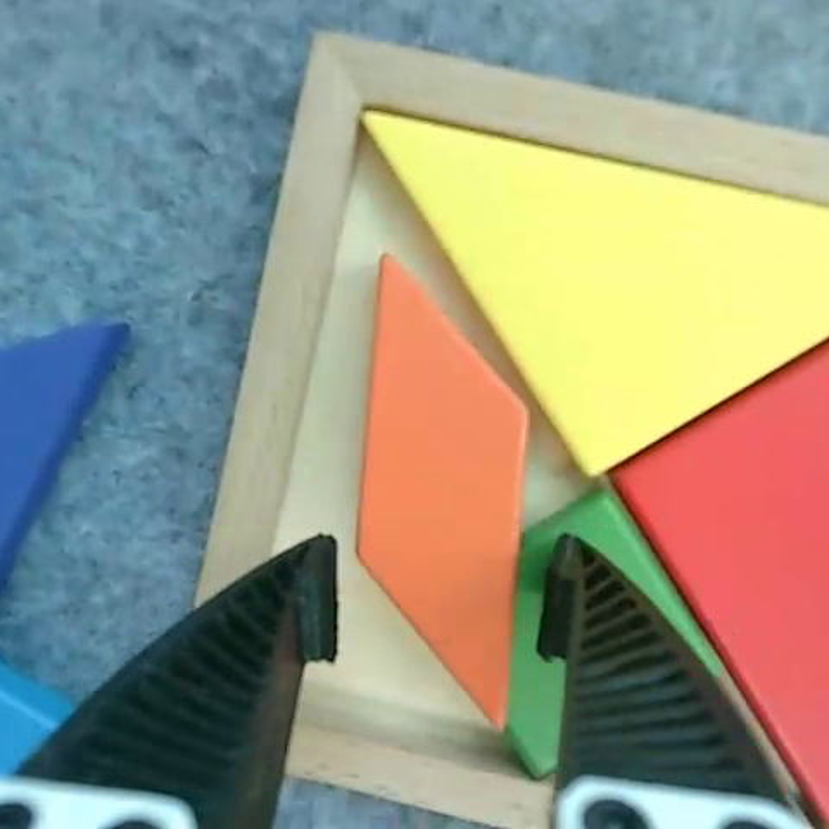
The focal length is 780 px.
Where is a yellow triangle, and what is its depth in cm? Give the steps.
Position in the image: (632, 292)
Opposite edges: (586, 471), (651, 169)
Size in the image = √((651 − 586)² + (471 − 169)²) = 309 px
Physical size ≈ 4.9 cm
Distance from the camera = focal length × physical size ÷ size in the image = 780 × 4.9 ÷ 309 = 12.4 cm
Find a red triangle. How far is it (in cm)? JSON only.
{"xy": [803, 536], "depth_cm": 12.4}
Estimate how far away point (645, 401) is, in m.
0.12
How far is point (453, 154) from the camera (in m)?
0.12
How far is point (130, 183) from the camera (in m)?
0.14
